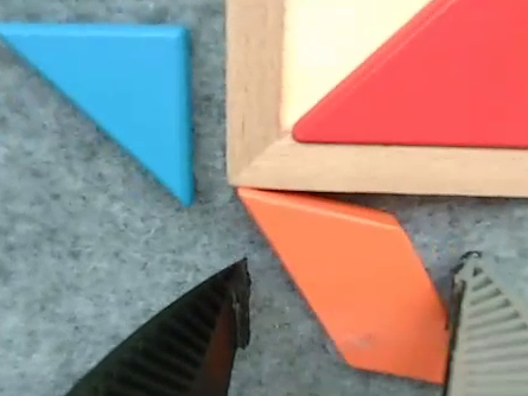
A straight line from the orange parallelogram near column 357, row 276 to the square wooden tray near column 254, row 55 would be 5 cm long.
